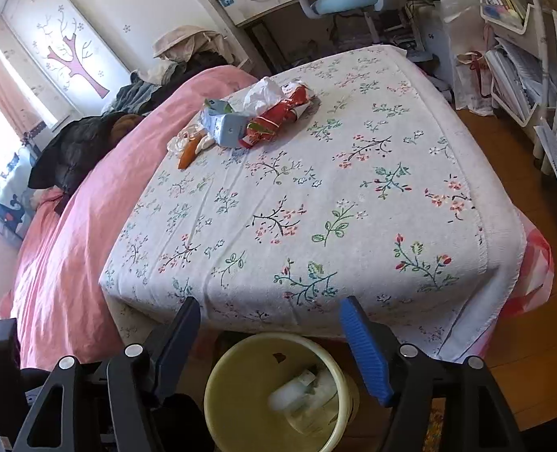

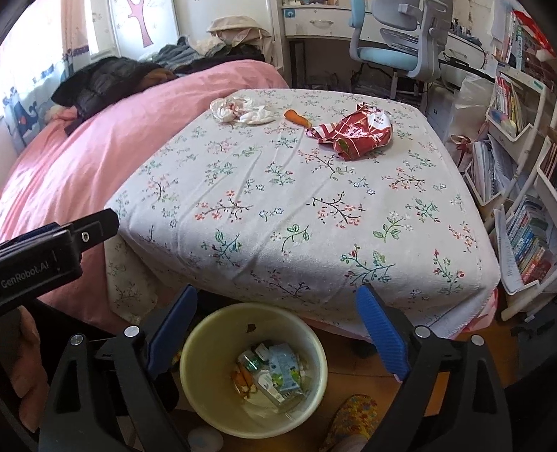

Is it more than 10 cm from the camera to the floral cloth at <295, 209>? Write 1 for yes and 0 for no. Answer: 1
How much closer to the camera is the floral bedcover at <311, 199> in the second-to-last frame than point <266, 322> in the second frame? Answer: 16.2 cm
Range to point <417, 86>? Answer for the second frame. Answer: 111.0 cm
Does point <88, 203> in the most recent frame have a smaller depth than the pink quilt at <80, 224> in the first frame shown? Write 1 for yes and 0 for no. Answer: 1
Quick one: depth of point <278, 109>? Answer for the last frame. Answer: 41.2 cm
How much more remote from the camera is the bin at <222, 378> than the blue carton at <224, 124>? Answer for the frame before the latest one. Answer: 4.6 cm
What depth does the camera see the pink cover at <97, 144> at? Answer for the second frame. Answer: 30.9 cm
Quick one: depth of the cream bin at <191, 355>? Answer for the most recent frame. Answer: 28.3 cm
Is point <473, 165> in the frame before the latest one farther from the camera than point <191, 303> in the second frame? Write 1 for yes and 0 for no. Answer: 1
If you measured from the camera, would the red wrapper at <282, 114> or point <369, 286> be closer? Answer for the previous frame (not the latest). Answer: point <369, 286>
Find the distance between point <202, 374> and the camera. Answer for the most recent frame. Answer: 30.7 cm
